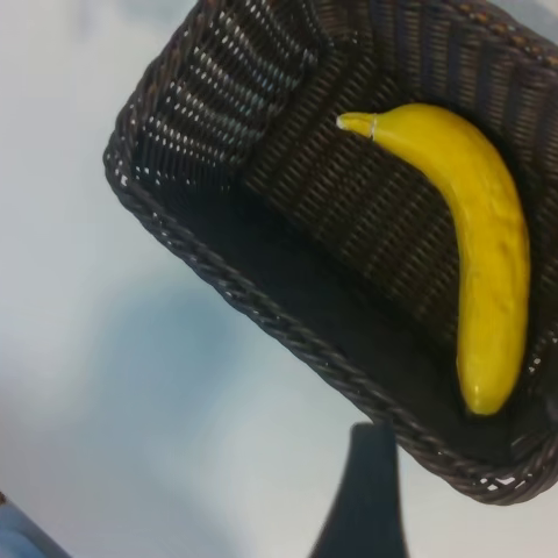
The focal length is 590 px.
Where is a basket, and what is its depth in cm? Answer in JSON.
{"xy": [324, 238], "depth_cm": 41.6}
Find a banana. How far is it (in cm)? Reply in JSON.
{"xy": [435, 140], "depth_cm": 36.7}
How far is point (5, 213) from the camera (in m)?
0.516
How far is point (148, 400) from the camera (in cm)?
44.5
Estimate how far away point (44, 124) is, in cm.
52.0
